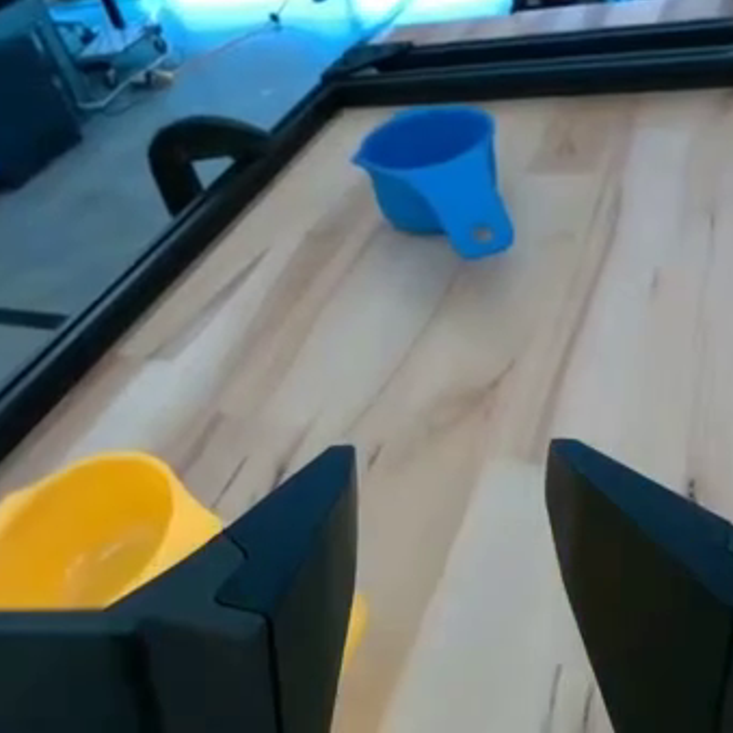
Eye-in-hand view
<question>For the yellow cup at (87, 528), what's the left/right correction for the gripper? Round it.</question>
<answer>Left 12 centimeters.</answer>
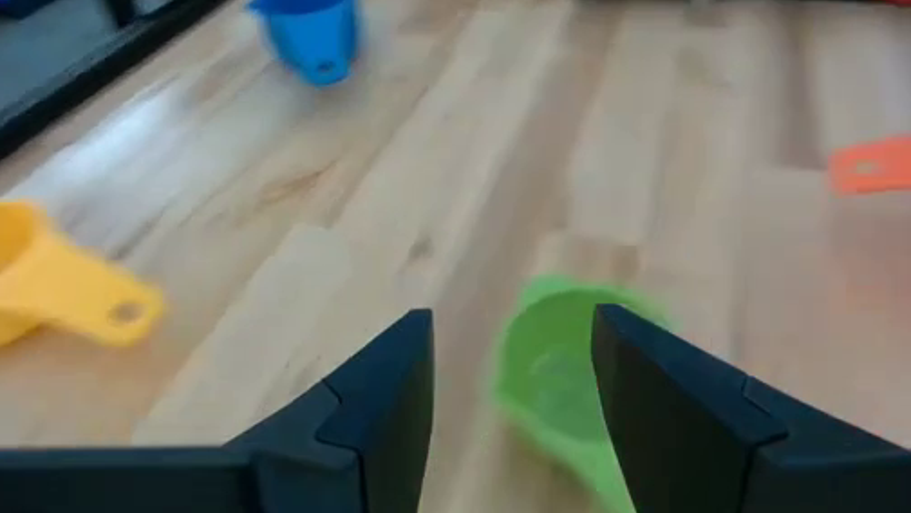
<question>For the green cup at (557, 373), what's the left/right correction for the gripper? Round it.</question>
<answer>Right 3 centimeters.</answer>
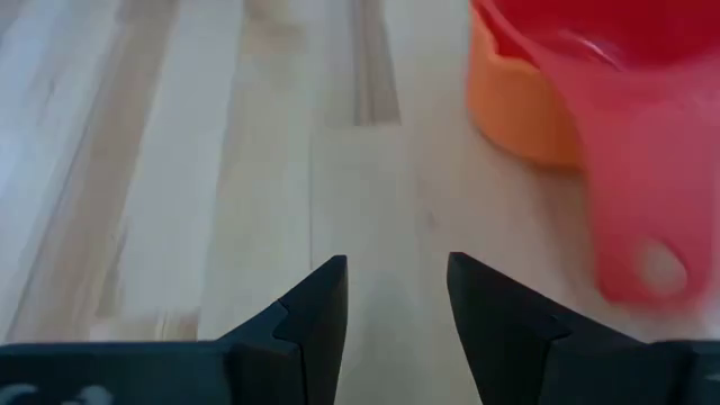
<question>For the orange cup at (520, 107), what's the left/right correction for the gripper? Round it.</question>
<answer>Right 5 centimeters.</answer>
